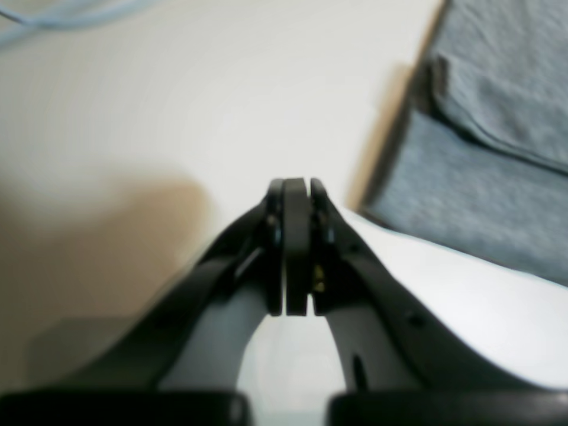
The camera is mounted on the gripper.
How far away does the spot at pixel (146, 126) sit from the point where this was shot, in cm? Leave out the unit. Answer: 17.5
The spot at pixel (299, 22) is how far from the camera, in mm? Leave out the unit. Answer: 197
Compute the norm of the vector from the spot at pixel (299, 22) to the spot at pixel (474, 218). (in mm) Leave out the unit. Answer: 155
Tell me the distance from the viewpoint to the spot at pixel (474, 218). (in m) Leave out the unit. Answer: 0.176
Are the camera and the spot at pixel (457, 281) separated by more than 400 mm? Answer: no
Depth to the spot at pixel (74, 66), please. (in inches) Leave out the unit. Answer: 7.1
